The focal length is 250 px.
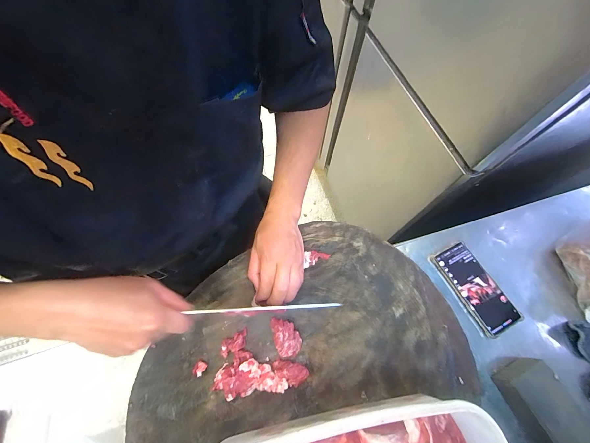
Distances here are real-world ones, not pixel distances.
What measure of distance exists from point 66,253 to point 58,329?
2.69 inches

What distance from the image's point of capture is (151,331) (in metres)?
0.26

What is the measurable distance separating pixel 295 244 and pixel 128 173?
0.23m

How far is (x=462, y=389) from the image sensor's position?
33.8cm

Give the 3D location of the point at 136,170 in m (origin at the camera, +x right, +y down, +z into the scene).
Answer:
(-0.143, -0.046, 0.228)

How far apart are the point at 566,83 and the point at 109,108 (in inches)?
22.00

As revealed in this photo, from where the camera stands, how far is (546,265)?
0.51 meters

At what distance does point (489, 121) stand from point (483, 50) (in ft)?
0.50

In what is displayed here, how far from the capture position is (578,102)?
1.180ft

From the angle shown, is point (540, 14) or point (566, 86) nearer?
point (566, 86)

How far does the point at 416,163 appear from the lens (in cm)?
65.9

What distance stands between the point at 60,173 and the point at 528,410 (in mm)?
641

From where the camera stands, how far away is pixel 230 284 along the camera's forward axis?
0.39 m

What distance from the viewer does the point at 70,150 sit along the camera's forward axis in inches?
7.28

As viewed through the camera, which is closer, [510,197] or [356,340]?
[356,340]

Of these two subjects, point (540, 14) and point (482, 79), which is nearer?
point (540, 14)

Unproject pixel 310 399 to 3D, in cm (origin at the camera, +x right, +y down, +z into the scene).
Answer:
(2.1, 23.5, 33.2)

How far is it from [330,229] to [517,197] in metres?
0.79

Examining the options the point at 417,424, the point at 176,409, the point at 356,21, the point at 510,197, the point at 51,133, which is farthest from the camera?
the point at 510,197

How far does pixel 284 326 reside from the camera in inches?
14.05

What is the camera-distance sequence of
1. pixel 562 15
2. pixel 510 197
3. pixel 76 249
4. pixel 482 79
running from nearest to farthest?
pixel 76 249
pixel 562 15
pixel 482 79
pixel 510 197

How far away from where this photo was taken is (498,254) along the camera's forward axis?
20.23 inches

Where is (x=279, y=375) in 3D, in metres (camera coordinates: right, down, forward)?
(-0.021, 0.203, 0.332)
